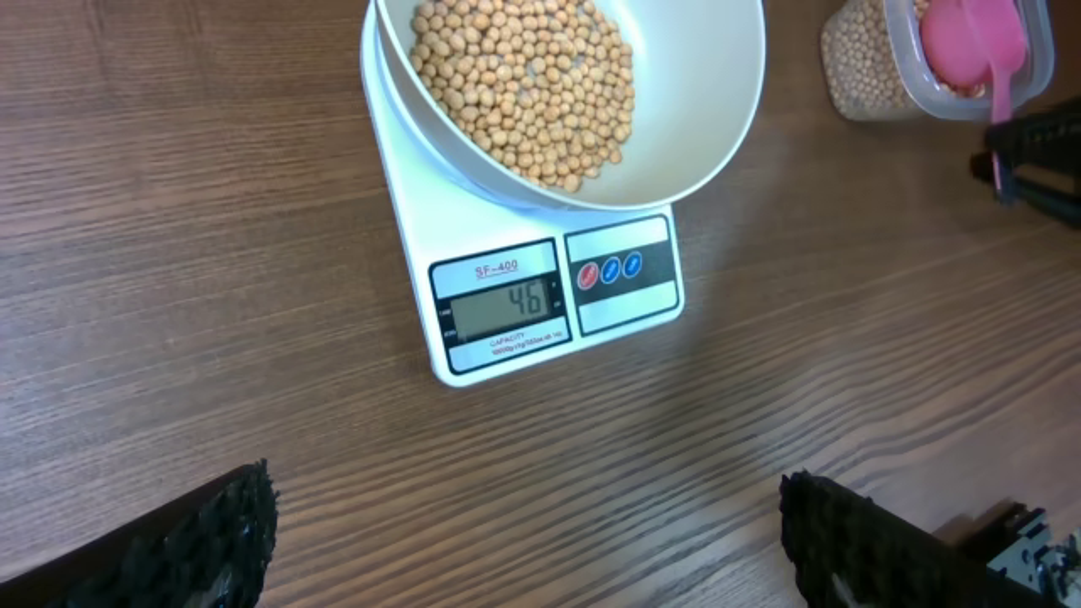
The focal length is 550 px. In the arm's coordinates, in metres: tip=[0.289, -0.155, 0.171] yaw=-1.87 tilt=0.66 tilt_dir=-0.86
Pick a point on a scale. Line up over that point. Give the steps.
Scale: at (543, 281)
Spot straight below the gripper: (395, 405)
Error right in the picture ≈ 0.069 m
Error up in the picture ≈ 0.062 m
Picture right, in the arm's axes = (cos(yaw), sin(yaw)) = (cos(-1.87), sin(-1.87)) = (-0.295, -0.956)
Picture up, in the arm's axes = (-sin(yaw), cos(yaw)) = (0.956, -0.295)
Move = error right * picture right + error up * picture up = 0.069 * (-0.295, -0.956) + 0.062 * (0.956, -0.295) = (0.039, -0.084) m
Goal = tip + move = (0.289, -0.155) + (0.039, -0.084) = (0.328, -0.239) m
Length of the move = sqrt(0.039^2 + (-0.084)^2) = 0.093 m
Already lined up (within 0.02 m)? 0.093 >= 0.02, so no
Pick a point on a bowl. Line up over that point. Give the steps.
Bowl: at (696, 39)
Spot straight below the gripper: (395, 405)
Error right in the picture ≈ 0.125 m
Error up in the picture ≈ 0.175 m
Picture right, in the arm's axes = (cos(yaw), sin(yaw)) = (cos(-1.87), sin(-1.87)) = (-0.295, -0.956)
Picture up, in the arm's axes = (-sin(yaw), cos(yaw)) = (0.956, -0.295)
Move = error right * picture right + error up * picture up = 0.125 * (-0.295, -0.956) + 0.175 * (0.956, -0.295) = (0.130, -0.171) m
Goal = tip + move = (0.289, -0.155) + (0.130, -0.171) = (0.419, -0.326) m
Length of the move = sqrt(0.130^2 + (-0.171)^2) = 0.215 m
Already lined up (within 0.02 m)? 0.215 >= 0.02, so no
